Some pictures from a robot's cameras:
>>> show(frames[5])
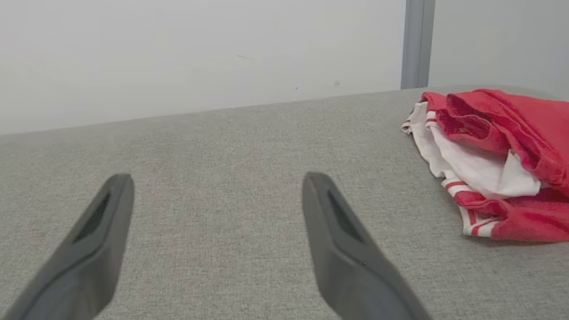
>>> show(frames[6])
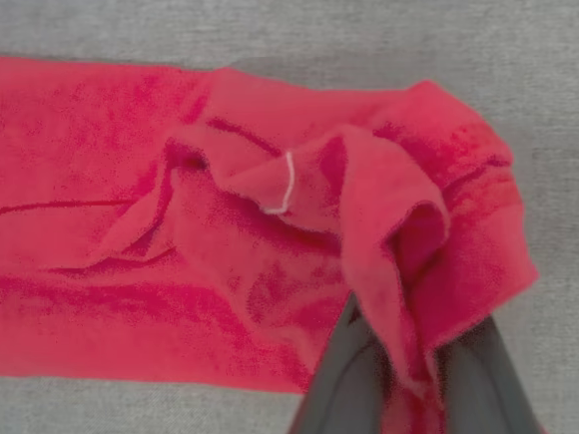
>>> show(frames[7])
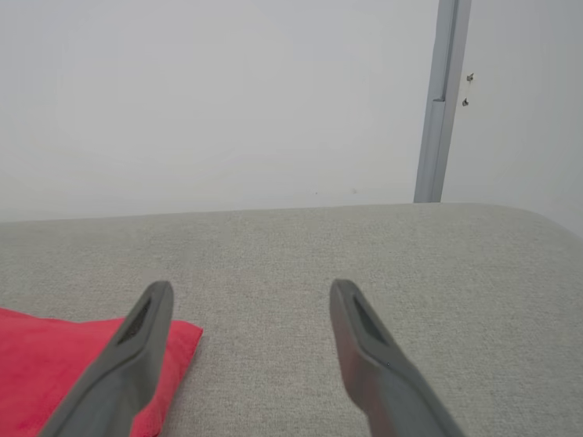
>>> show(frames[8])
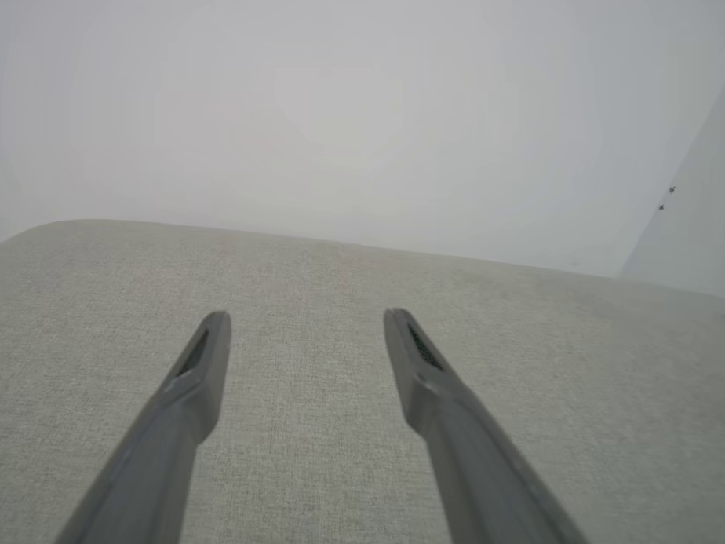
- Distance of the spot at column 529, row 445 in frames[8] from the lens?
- 27.3cm
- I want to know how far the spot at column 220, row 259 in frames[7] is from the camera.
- 37.5cm
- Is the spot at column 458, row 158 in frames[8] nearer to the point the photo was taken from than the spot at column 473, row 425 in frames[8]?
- No
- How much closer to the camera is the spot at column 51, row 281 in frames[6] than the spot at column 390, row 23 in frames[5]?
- 46.6cm
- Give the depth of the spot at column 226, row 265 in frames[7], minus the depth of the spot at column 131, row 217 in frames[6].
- 19.0cm
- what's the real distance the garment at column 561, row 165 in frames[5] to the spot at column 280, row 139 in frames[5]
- 21.1cm
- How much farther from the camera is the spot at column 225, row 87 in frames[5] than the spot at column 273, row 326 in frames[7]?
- 37.8cm
